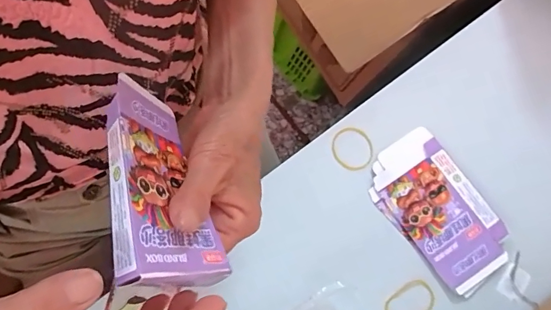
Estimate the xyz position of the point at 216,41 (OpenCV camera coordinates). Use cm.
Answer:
(-4.7, -8.8, 32.6)

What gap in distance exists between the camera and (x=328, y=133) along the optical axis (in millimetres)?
455

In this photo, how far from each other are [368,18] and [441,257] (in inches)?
12.73

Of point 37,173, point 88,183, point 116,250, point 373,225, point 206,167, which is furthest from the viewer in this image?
point 373,225

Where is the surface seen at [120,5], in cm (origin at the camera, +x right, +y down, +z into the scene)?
(-8.9, -8.5, 23.1)

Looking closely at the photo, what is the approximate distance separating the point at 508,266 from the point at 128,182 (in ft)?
1.29

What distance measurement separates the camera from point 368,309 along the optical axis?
417 millimetres

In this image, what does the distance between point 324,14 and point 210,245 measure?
0.45 meters

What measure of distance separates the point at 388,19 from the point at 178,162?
41.9 centimetres

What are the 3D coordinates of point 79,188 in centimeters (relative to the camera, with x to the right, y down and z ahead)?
(-16.7, 2.9, 34.0)

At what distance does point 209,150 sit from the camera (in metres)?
0.27

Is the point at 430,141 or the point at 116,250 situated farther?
the point at 430,141

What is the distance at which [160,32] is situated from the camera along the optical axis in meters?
0.26

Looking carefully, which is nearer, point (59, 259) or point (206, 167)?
point (206, 167)

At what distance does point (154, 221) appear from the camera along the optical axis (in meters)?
0.22

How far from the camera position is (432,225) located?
445mm

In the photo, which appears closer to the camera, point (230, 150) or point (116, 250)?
point (116, 250)

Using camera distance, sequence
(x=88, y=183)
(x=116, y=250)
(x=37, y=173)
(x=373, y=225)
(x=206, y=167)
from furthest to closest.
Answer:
(x=373, y=225) > (x=88, y=183) > (x=37, y=173) > (x=206, y=167) > (x=116, y=250)

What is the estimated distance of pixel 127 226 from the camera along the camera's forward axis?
202 millimetres

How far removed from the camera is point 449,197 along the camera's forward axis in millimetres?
453

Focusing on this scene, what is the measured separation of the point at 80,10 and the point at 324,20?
0.43 m

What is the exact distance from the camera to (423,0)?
0.56 meters

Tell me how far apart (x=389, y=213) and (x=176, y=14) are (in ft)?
0.96
